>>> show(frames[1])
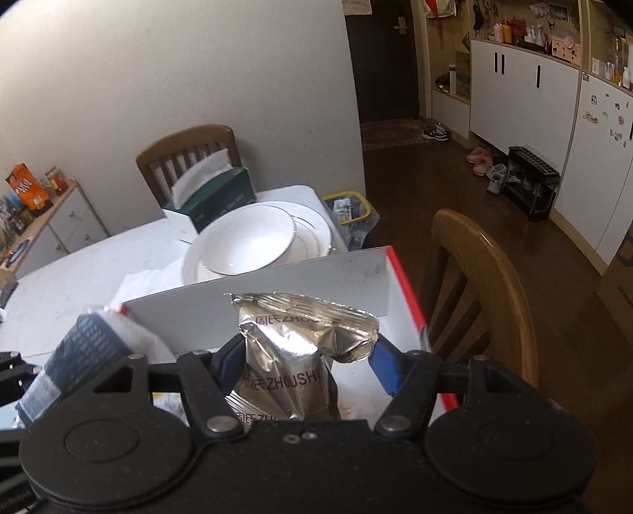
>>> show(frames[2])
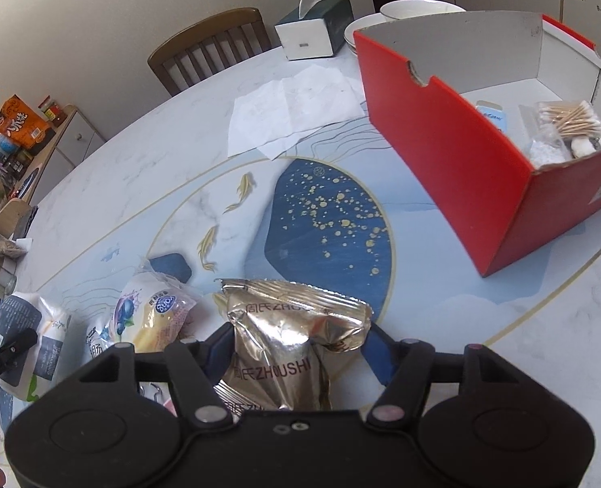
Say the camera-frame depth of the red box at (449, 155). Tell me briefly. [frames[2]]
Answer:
Looks like 175 millimetres.
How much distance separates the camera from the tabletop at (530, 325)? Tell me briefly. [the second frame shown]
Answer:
159 millimetres or so.
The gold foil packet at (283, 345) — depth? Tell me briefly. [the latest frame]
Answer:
Roughly 125 millimetres from the viewpoint.
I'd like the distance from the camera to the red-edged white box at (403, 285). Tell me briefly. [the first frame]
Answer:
Maybe 226 millimetres.
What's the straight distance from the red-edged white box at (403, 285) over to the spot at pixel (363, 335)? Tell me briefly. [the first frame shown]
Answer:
Just about 109 millimetres.
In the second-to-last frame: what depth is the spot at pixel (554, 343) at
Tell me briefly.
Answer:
About 913 millimetres.
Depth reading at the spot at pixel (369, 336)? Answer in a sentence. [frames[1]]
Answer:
The spot at pixel (369, 336) sits about 130 millimetres away.
